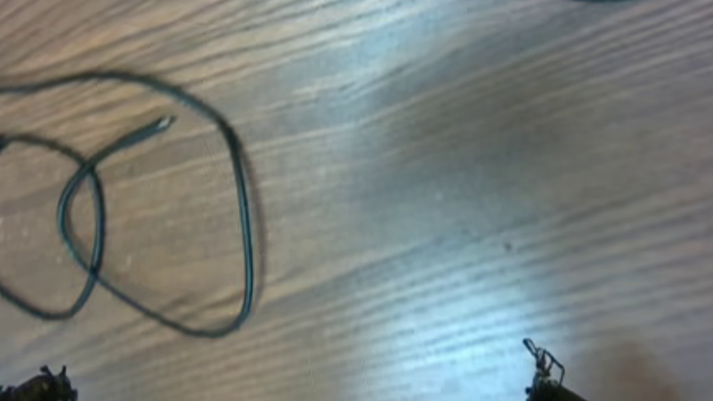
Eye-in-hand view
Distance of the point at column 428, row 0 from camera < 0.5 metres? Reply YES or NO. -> YES
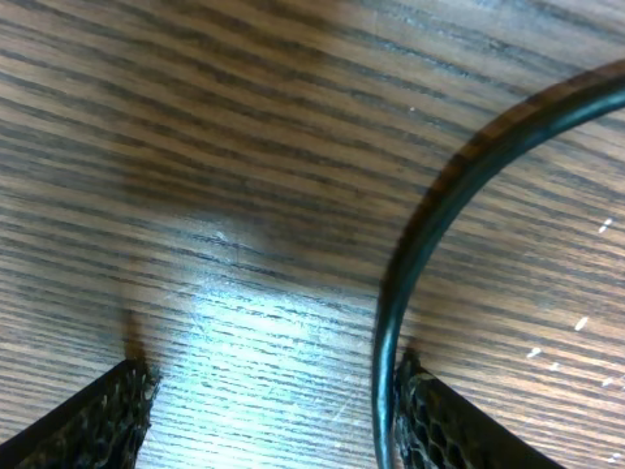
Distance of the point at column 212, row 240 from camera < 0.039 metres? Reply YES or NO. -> NO
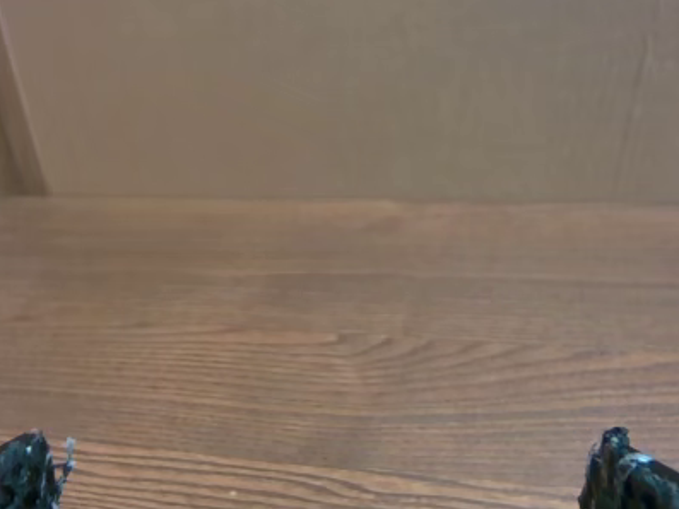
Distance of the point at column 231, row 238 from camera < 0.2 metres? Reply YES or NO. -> NO
